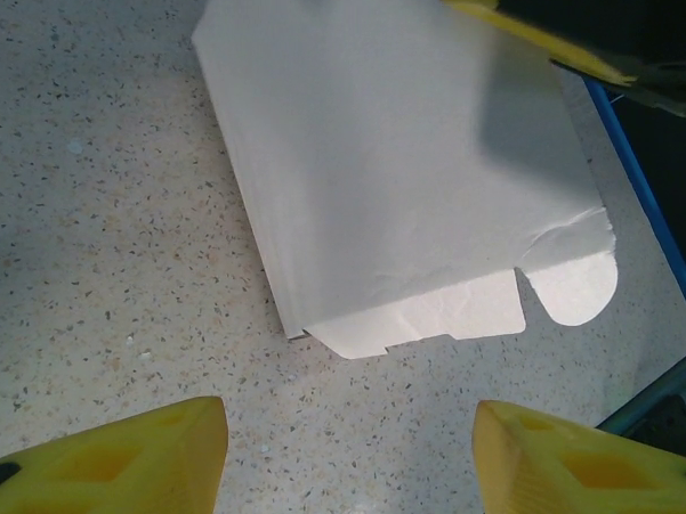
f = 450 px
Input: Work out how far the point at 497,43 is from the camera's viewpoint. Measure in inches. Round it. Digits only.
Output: 5
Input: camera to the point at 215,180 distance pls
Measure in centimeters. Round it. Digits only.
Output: 28
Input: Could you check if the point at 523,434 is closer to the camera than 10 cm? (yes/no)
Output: Yes
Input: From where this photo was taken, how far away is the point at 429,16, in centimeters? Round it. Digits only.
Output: 14
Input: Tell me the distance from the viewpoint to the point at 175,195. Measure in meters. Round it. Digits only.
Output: 0.26
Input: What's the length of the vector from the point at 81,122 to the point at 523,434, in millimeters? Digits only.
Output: 267
